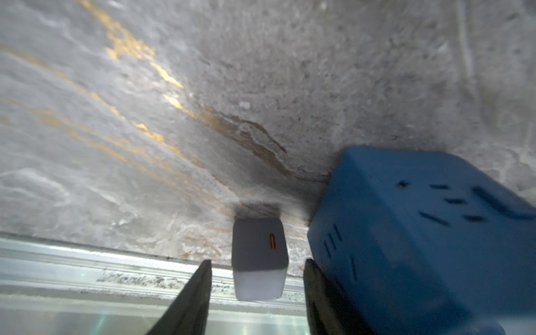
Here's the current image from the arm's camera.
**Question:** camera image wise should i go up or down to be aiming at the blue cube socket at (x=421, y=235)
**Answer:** up

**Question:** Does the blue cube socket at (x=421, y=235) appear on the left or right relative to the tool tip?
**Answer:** right

